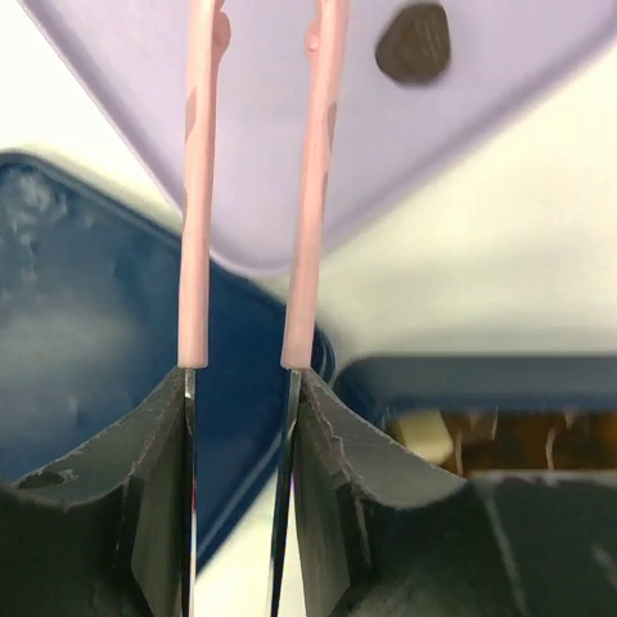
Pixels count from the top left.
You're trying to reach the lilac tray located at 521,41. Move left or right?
Right
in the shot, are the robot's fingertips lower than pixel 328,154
Yes
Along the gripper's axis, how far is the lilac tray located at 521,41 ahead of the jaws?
16.0 cm
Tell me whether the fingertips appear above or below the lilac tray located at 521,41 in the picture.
Below
